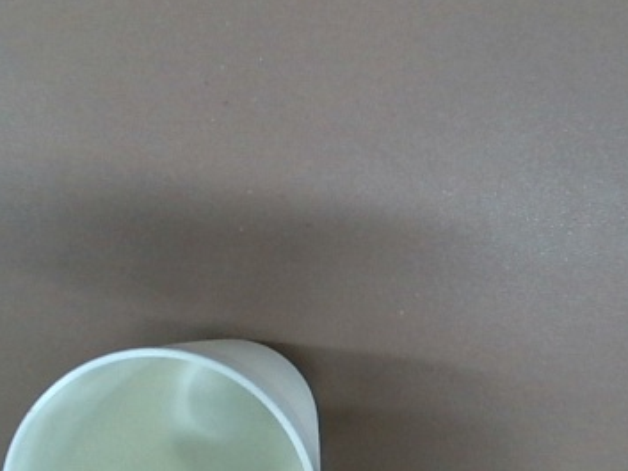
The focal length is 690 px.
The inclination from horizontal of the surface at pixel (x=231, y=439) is 3°.
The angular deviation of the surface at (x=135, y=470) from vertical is 13°.
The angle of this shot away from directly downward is 7°.
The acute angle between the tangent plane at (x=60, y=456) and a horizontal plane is 79°.
